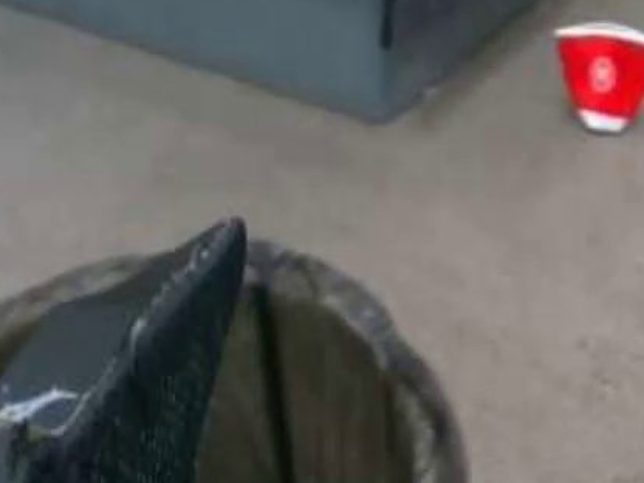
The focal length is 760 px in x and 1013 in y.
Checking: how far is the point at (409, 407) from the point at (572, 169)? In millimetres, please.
715 mm.

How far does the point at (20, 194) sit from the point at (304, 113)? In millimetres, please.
367 mm.

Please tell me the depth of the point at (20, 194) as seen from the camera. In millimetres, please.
1012 mm.

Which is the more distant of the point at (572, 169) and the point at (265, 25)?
The point at (265, 25).

